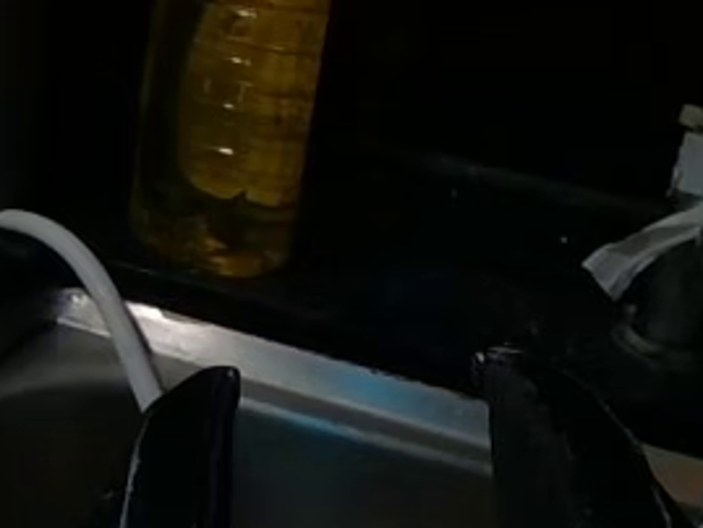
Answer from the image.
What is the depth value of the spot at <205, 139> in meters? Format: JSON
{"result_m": 0.450}
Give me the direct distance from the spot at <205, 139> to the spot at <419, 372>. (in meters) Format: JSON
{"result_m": 0.135}
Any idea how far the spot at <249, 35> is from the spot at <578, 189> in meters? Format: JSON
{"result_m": 0.162}
